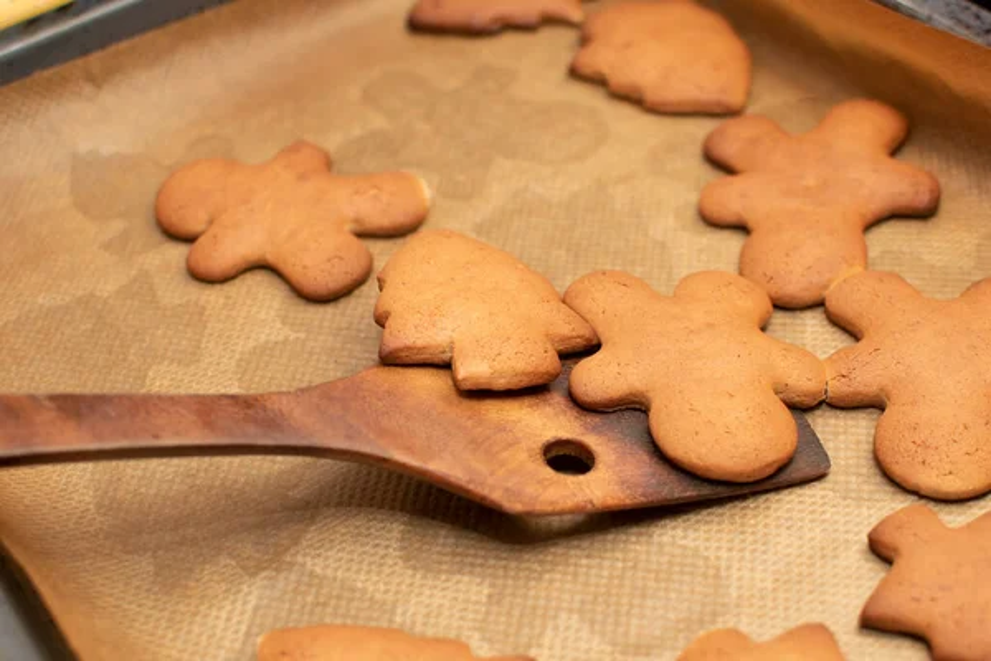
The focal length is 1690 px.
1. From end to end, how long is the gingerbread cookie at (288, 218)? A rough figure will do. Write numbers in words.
nine centimetres
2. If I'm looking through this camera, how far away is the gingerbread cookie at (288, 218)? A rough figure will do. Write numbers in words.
fifty-three centimetres
